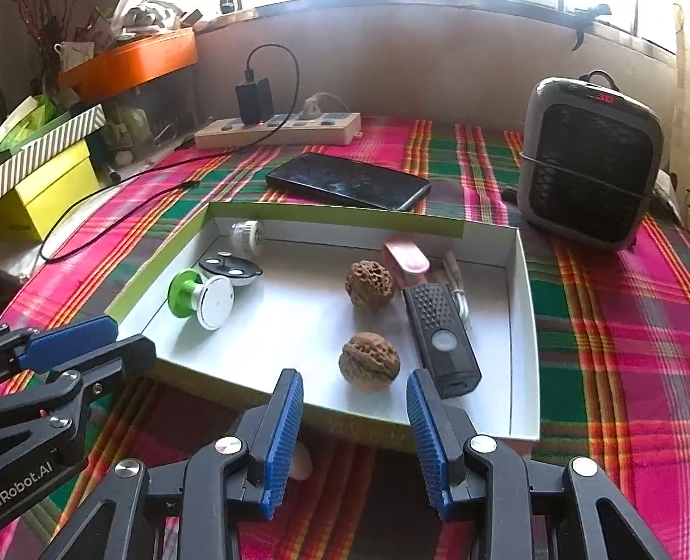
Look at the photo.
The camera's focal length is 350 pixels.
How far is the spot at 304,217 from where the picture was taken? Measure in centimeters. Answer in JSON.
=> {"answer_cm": 25.7}
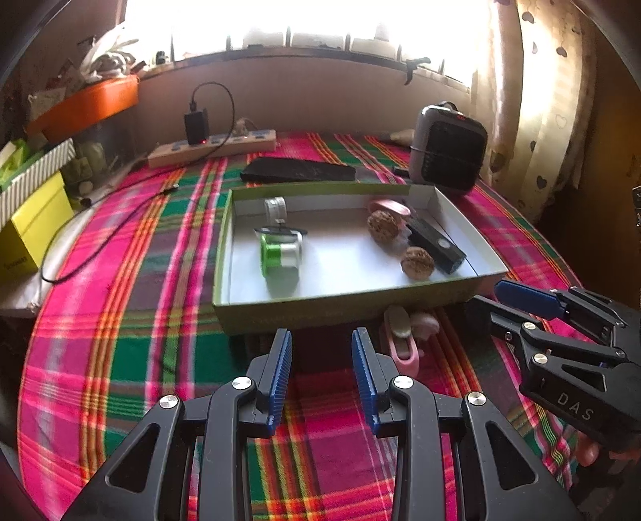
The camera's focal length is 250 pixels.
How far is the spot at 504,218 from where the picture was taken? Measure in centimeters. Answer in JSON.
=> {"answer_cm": 33.4}
